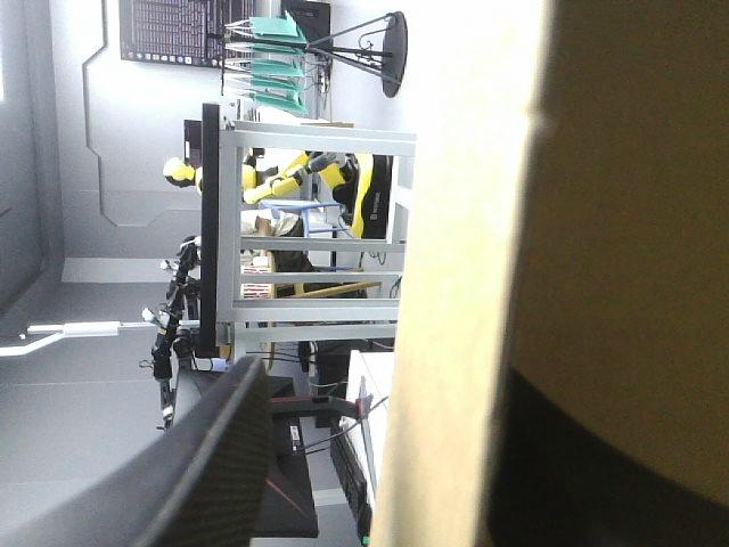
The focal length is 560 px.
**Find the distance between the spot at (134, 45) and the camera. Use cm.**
485.3 cm from the camera.

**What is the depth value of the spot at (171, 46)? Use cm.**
Roughly 488.2 cm from the viewpoint.

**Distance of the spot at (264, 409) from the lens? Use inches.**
About 4.4 in from the camera.

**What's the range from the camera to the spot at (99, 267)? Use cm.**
541.6 cm or so.

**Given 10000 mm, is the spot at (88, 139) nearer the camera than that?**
Yep

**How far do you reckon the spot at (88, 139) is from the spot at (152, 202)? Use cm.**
Around 74.6 cm, point to point.

